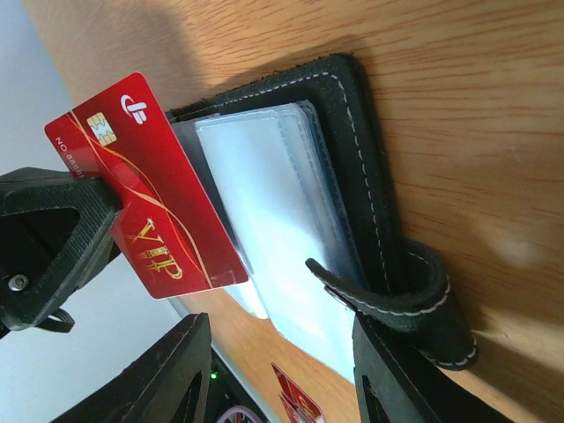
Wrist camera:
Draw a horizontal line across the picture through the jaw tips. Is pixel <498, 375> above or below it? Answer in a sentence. In the picture, pixel <498, 375> is below the jaw tips.
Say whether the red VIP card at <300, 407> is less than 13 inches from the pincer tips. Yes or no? yes
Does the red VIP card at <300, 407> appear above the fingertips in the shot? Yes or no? No.
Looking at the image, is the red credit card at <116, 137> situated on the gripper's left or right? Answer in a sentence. Compared with the jaws, the red credit card at <116, 137> is off to the left.
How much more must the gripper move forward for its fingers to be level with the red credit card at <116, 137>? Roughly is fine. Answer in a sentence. Only counting the approach direction, the red credit card at <116, 137> is forward of the fingertip plane by 2 inches.
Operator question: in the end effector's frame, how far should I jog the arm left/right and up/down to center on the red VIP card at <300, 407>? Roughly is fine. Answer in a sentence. Aligning the claw with the red VIP card at <300, 407> in gripper coordinates takes 1 inch right and 6 inches down.
